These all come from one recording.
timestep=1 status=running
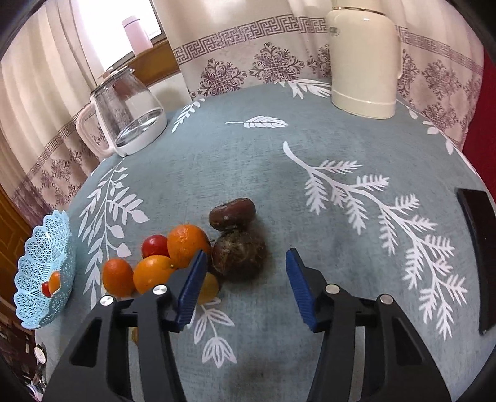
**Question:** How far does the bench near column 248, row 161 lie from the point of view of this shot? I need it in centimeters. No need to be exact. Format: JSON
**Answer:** {"estimate_cm": 22}

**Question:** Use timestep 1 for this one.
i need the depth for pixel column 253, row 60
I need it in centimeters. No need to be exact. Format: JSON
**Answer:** {"estimate_cm": 40}

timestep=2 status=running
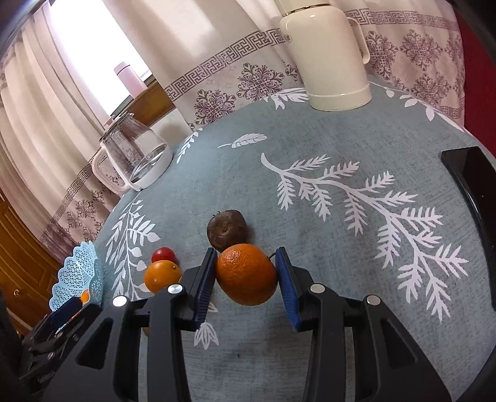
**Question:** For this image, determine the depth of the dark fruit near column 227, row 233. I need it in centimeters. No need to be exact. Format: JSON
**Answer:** {"estimate_cm": 17}

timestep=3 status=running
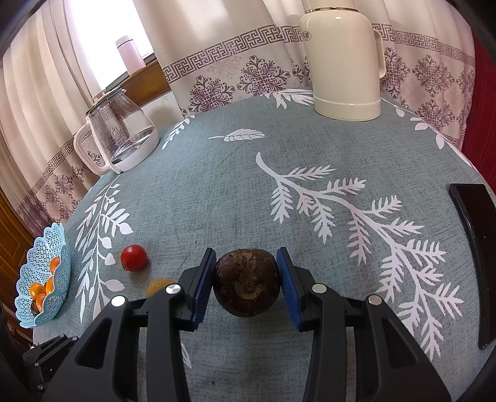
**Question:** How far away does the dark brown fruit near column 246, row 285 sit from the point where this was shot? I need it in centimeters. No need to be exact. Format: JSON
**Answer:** {"estimate_cm": 10}

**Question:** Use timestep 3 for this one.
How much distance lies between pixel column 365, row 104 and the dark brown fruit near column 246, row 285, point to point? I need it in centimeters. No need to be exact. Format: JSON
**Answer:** {"estimate_cm": 30}

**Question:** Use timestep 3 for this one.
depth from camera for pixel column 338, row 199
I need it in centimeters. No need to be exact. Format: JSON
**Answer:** {"estimate_cm": 15}

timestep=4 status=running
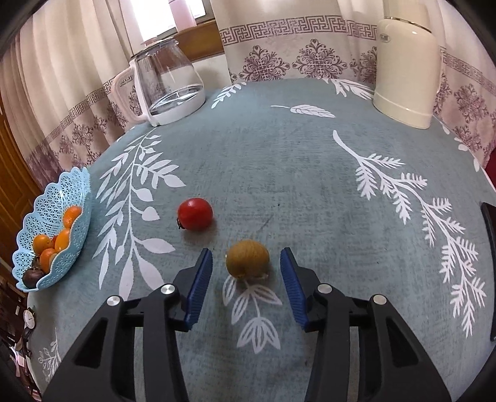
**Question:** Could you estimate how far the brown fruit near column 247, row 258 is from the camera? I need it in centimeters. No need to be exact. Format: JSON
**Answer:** {"estimate_cm": 12}

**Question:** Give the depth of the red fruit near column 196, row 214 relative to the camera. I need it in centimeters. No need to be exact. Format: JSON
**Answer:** {"estimate_cm": 15}

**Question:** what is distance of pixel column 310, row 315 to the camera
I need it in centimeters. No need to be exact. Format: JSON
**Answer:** {"estimate_cm": 6}

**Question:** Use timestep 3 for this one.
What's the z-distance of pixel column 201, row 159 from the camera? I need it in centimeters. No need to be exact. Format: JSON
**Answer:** {"estimate_cm": 28}

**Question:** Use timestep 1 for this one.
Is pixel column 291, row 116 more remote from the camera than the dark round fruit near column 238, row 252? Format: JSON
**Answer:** {"estimate": true}

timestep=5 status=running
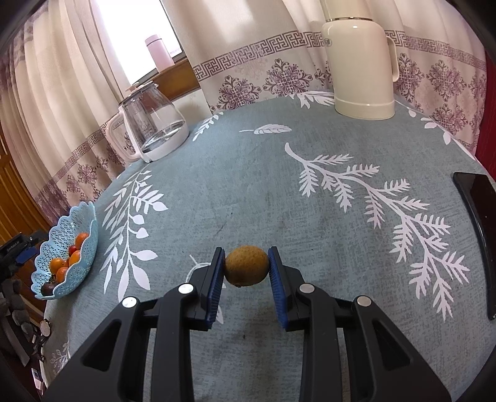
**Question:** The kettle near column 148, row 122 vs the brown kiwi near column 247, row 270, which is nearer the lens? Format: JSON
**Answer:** {"estimate": "brown kiwi"}

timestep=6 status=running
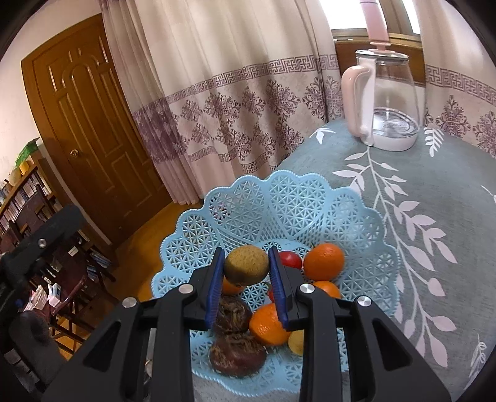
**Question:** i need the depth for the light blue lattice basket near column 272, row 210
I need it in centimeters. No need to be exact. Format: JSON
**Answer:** {"estimate_cm": 23}

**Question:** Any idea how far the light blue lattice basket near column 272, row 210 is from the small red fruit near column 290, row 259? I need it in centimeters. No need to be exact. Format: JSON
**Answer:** {"estimate_cm": 7}

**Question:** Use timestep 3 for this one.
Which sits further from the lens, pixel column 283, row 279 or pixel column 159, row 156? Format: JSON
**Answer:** {"estimate": "pixel column 159, row 156"}

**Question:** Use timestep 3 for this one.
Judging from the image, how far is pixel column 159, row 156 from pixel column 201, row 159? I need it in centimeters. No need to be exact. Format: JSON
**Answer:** {"estimate_cm": 13}

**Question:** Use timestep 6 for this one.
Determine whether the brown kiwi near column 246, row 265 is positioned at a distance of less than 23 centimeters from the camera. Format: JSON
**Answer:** {"estimate": true}

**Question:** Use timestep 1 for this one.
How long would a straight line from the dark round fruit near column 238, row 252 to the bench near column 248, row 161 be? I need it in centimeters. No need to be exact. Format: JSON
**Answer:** {"estimate_cm": 13}

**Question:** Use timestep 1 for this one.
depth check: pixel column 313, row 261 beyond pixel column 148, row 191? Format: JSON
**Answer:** {"estimate": false}

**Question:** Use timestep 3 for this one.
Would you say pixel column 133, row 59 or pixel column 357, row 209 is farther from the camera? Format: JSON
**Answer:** {"estimate": "pixel column 133, row 59"}

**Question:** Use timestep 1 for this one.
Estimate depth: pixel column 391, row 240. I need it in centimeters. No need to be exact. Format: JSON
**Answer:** {"estimate_cm": 12}

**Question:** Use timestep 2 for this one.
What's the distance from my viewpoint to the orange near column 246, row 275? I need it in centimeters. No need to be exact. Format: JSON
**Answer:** {"estimate_cm": 10}

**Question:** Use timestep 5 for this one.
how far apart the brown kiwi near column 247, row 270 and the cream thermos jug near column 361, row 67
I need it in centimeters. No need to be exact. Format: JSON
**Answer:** {"estimate_cm": 33}

